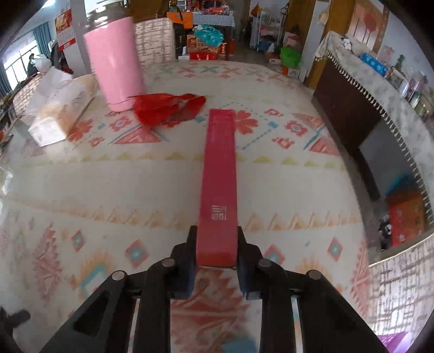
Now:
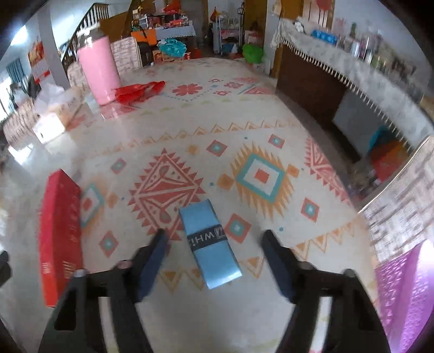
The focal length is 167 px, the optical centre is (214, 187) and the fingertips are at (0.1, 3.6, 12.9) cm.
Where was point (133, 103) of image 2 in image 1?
[158, 127]
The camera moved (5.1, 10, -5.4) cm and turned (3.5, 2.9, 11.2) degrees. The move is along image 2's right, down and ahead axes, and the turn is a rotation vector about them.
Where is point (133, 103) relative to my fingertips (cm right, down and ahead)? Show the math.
In image 1: (158, 127)
Lens distortion: too large to triangulate
Depth by eye: about 24.6 cm
Right of the camera: about -14.4 cm
Down from the camera: about -15.0 cm
From the fingertips = (right, down, depth) - fingertips = (-14.4, -15.0, 24.6) - (0.1, 3.6, 12.9) = (-14.5, -18.6, 11.7) cm
Would closing now pinch that exact spot? no
